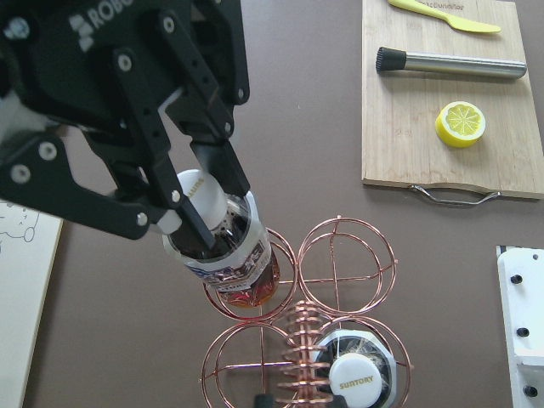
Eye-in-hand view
<question>depth from camera for pixel (x=411, y=335)
Report lengths in centimeters. Format: JSON</question>
<answer>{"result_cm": 45.4}</answer>
<question>how far away is pixel (x=46, y=127) from pixel (x=59, y=59)
Report lengths in centimeters. Format: JSON</question>
<answer>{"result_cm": 2.2}</answer>
<question>What's the z-distance of pixel (x=519, y=128) from the camera? Report lengths in centimeters. Format: JSON</question>
<answer>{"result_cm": 54.5}</answer>
<question>Which lies at a shorter distance from the camera: pixel (x=13, y=246) or pixel (x=46, y=127)? Format: JSON</question>
<answer>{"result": "pixel (x=46, y=127)"}</answer>
<question>What's the depth to pixel (x=118, y=162)? Report lengths in centimeters. Format: JSON</question>
<answer>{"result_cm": 16.1}</answer>
<question>Checking: how far is pixel (x=2, y=285) from my camera right now? Report lengths in centimeters. Format: JSON</question>
<answer>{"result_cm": 46.1}</answer>
<question>What's the as-the-crow-flies distance from pixel (x=13, y=246) to pixel (x=519, y=128)? Report lengths in centimeters. Format: JSON</question>
<answer>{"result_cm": 67.8}</answer>
<question>Distance, pixel (x=2, y=285) to pixel (x=411, y=335)? Report lengths in centimeters. Format: JSON</question>
<answer>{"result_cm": 48.0}</answer>
